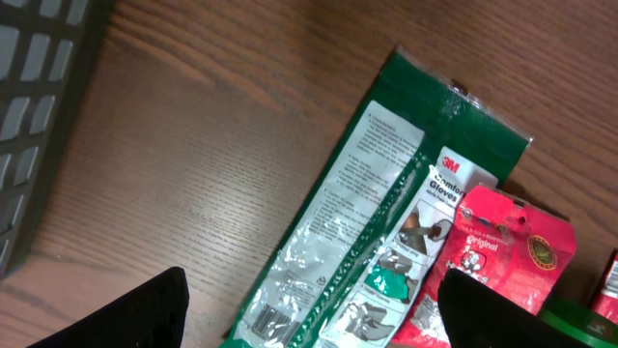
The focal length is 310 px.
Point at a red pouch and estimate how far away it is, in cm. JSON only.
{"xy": [509, 246], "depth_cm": 25.0}
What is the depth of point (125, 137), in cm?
25.3
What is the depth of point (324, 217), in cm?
26.2
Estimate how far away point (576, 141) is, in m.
0.268
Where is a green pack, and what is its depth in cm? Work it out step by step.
Pixel: (426, 146)
Opposite edges: (308, 196), (424, 273)
Size in the image = sqrt((424 - 308)^2 + (273 - 196)^2) = 139 px
True size ≈ 11.8 cm
Depth = focal length * true size / size in the image = 310 * 11.8 / 139 = 26.3 cm
